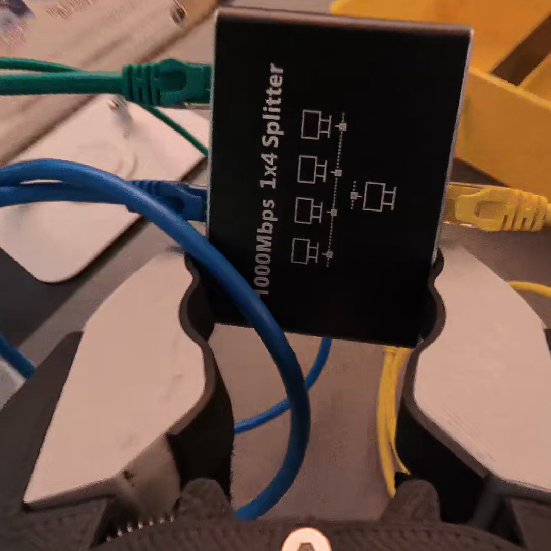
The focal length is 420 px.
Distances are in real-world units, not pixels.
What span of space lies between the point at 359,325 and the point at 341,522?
67mm

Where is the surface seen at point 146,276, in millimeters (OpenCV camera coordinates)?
(-31, 0, 109)

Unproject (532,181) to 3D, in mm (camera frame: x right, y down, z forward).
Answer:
(220, -80, 328)

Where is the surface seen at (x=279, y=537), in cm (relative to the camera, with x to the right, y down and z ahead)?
(0.1, 3.2, 5.3)

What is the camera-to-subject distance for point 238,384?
0.320 metres

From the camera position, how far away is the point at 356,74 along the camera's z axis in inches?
3.82

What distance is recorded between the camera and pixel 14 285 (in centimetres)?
39.9

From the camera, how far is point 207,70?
109 mm

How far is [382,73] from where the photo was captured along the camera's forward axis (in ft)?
0.315

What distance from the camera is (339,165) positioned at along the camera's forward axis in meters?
0.104

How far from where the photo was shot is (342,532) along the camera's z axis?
5.2 cm

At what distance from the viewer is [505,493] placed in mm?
58

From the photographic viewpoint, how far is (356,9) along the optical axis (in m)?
0.368
